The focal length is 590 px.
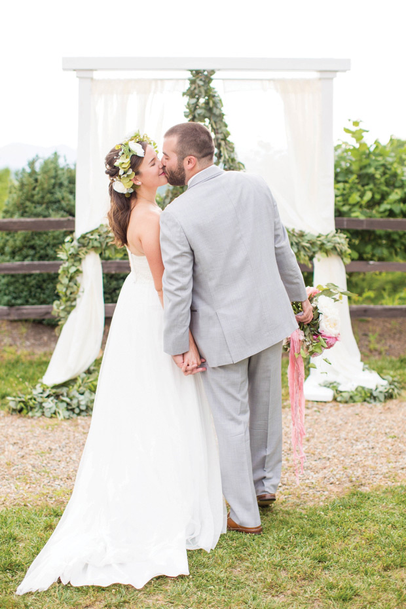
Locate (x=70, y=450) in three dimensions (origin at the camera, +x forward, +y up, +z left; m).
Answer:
(4.16, -1.03, 0.94)

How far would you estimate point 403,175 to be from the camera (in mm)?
6367

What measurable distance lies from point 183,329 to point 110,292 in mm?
4478

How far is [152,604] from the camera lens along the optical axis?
7.73 ft

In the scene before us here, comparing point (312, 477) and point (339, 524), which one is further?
point (312, 477)

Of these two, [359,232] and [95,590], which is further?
[359,232]

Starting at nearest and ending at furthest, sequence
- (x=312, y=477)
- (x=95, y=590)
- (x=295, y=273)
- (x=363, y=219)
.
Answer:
(x=95, y=590), (x=295, y=273), (x=312, y=477), (x=363, y=219)

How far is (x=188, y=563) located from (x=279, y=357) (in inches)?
41.9

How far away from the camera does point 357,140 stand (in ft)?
20.1

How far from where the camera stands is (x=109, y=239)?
4938mm

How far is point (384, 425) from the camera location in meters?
4.51

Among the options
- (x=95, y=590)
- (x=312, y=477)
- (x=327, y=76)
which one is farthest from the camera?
(x=327, y=76)

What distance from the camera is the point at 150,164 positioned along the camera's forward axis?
9.55ft

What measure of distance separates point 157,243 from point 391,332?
5441 mm

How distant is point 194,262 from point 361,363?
3.22 metres

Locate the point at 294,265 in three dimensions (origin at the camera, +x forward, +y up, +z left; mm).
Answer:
(2951, 196, -459)

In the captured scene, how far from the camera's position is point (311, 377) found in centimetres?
544

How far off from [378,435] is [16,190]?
16.6 ft

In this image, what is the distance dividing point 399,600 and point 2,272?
16.3 feet

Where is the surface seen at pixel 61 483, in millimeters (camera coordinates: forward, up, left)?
(3637, -1109, 874)

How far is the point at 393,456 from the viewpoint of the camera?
396cm

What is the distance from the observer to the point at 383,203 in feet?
20.7

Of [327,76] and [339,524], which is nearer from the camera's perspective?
[339,524]
